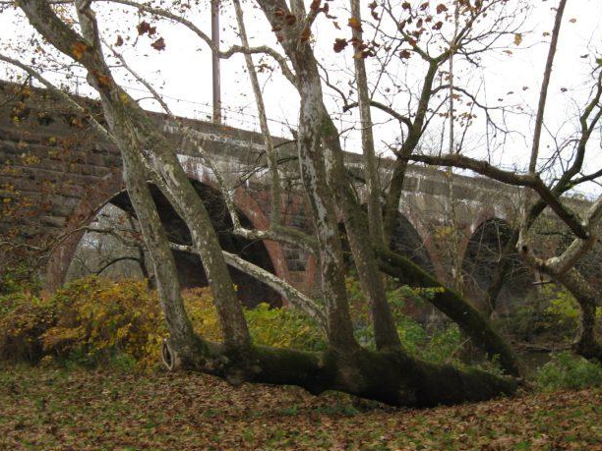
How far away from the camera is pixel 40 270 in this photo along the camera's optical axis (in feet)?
42.3

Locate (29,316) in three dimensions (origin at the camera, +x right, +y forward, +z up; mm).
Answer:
(-3568, 11503, -1196)

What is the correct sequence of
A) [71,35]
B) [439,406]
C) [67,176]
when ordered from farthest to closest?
[67,176], [439,406], [71,35]

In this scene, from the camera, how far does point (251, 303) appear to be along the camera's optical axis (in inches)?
737

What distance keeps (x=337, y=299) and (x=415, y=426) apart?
1203 mm

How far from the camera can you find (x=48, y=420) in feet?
25.4

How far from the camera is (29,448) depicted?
21.4ft

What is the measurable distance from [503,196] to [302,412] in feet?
38.2

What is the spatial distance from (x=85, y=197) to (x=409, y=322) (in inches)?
217

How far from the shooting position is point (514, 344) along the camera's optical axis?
1718 cm

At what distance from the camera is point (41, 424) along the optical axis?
7527mm

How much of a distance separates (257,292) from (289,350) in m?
11.4

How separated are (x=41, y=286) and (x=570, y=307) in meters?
7.54

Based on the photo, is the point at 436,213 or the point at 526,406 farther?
the point at 436,213

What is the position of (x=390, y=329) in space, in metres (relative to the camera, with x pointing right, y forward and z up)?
(0.79, 7.65, -0.92)

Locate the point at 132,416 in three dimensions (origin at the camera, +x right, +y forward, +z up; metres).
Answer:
(-1.55, 8.06, -1.75)

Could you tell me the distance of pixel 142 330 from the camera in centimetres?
1173

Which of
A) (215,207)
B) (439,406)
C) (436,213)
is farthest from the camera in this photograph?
(436,213)

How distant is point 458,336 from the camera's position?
11.3 metres

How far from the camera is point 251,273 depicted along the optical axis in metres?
9.30

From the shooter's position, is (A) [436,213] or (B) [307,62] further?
(A) [436,213]

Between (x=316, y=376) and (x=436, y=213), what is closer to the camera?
(x=316, y=376)

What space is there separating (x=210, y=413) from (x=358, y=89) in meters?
4.15
